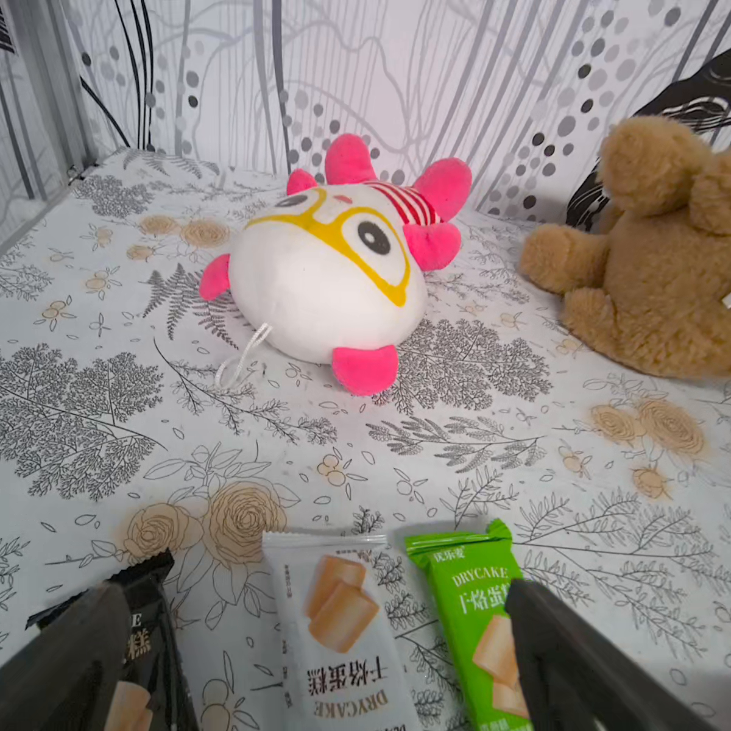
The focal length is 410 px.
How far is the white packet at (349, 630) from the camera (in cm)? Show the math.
True size: about 4.4 cm
Edge pixels: (283, 639), (389, 625)
Size in the image = sqrt((389 - 283)^2 + (639 - 625)^2) = 107 px
Distance from the camera = focal length * true size / size in the image = 410 * 4.4 / 107 = 16.9 cm
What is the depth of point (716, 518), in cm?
23.7
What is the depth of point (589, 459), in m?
0.254
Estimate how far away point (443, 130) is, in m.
0.402
